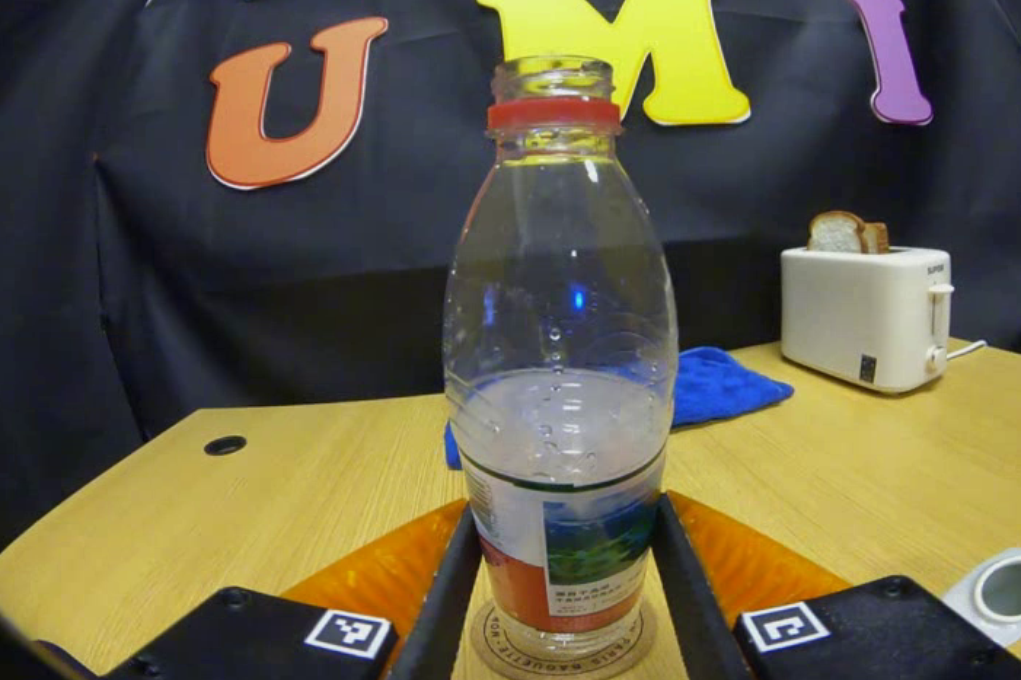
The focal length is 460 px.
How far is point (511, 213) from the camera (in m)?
0.091
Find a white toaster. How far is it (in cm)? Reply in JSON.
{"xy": [861, 300], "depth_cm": 39.6}
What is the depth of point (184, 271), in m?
0.487
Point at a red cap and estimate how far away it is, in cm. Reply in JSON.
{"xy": [545, 108], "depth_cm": 8.5}
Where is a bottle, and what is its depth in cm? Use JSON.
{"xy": [557, 297], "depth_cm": 8.9}
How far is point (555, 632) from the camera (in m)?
0.119
